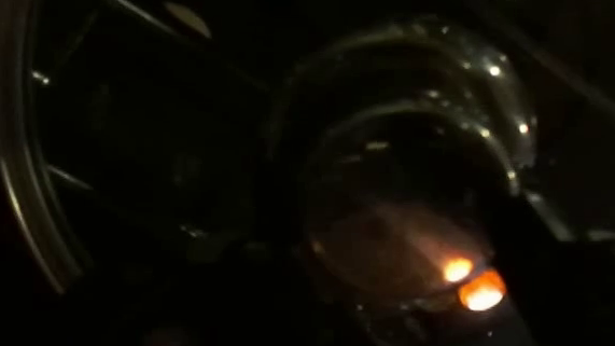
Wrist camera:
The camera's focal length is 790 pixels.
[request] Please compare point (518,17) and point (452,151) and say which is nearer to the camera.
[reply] point (452,151)
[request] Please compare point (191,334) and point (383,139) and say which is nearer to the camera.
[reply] point (191,334)
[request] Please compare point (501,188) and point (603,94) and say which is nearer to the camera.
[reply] point (501,188)
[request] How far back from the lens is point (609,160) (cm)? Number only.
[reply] 23.1
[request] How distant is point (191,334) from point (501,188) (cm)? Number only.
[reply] 7.0
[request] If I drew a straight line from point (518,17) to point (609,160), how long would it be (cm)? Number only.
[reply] 4.9
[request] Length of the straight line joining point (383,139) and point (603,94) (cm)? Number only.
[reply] 10.2
